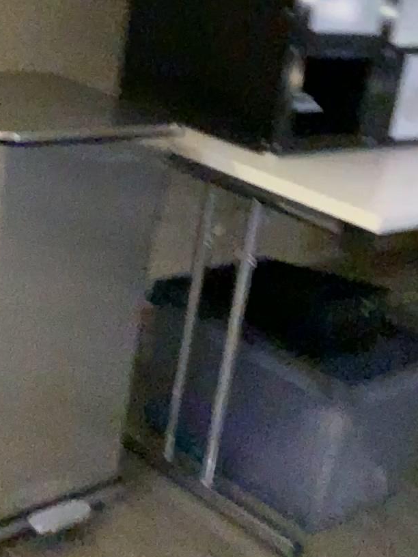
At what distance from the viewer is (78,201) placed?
176 centimetres

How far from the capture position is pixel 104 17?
2.65 metres

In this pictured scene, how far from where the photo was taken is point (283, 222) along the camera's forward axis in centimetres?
347

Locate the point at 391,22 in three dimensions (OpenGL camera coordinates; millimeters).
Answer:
(342, 480, -2025)

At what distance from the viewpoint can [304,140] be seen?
205cm

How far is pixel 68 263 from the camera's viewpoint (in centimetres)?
179

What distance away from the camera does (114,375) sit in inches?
79.7

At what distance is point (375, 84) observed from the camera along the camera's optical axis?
6.72 feet

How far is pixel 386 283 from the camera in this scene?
3.75 m

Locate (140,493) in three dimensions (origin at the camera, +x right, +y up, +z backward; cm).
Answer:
(-14, -44, -223)

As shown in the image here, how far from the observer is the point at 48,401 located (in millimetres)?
1886

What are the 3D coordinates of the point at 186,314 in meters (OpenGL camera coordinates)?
(-0.05, -0.08, -2.35)
